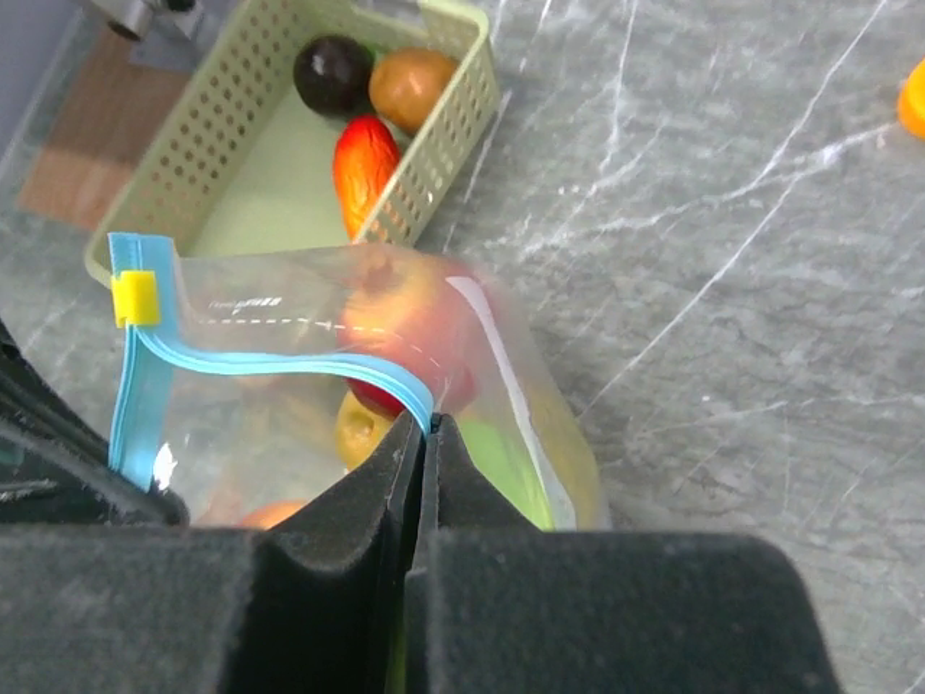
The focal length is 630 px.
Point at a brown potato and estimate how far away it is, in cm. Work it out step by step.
Pixel: (411, 75)
Edges: (385, 117), (428, 49)
Size in pixels = sqrt((428 - 385)^2 + (117 - 49)^2) = 80 px
True size: about 5.8 cm
Distance = focal length * true size / size in pixels = 630 * 5.8 / 80 = 45.7 cm
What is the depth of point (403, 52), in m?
0.466
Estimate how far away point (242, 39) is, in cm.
49.6
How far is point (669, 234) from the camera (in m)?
0.432
